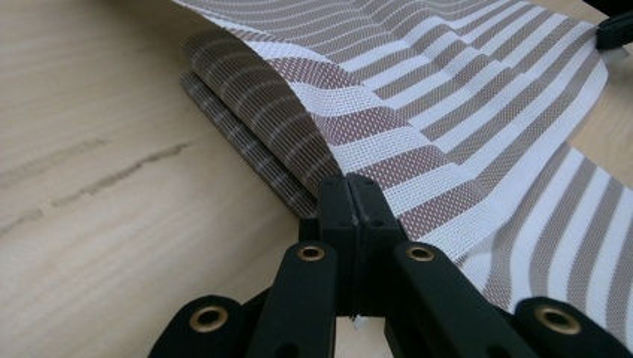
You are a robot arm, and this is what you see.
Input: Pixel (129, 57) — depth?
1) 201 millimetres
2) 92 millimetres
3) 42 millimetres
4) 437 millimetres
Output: 1
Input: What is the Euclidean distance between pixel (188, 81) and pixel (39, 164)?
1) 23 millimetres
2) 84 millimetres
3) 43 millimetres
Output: 2
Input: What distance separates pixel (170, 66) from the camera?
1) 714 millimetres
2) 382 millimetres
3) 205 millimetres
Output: 3
